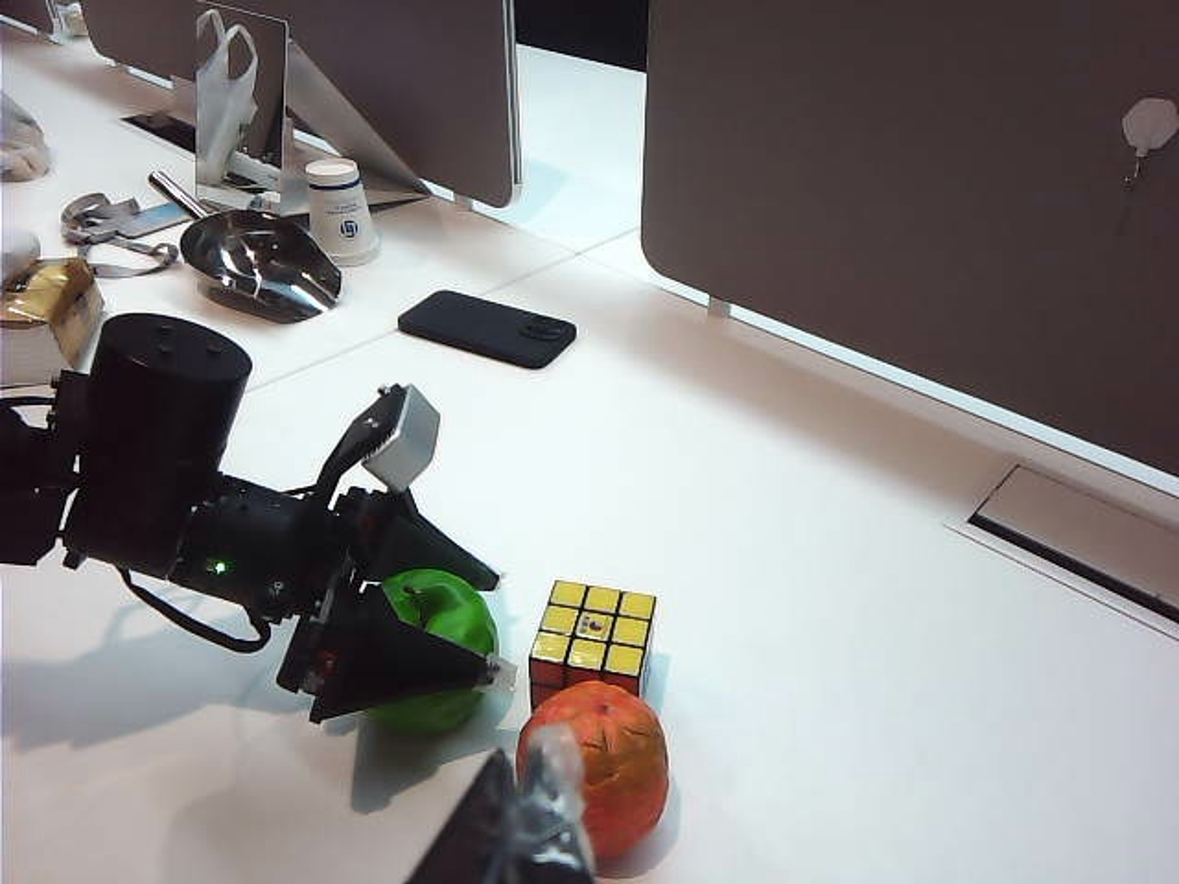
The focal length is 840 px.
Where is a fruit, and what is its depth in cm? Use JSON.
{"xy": [616, 726], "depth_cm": 37.6}
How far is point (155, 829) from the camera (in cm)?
40.6
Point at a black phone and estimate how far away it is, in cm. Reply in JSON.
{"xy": [481, 326], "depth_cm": 79.5}
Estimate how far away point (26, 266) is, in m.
0.847
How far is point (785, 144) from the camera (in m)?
0.702
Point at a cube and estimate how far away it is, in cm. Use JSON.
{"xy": [595, 627], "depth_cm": 43.7}
